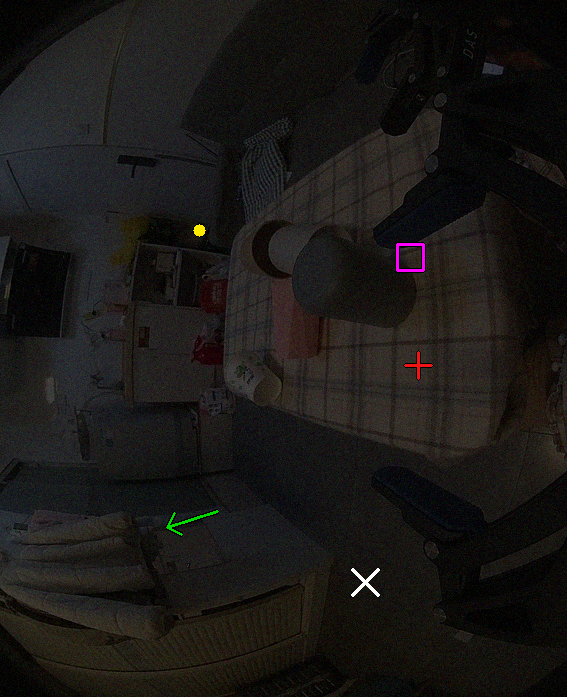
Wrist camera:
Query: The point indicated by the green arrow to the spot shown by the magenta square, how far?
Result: 1556 millimeters
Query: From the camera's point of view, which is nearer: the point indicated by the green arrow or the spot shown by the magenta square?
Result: the spot shown by the magenta square
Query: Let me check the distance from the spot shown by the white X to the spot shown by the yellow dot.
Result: 2710 millimeters
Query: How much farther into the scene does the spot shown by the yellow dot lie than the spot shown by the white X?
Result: 1252 millimeters
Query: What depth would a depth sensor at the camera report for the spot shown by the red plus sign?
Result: 232 millimeters
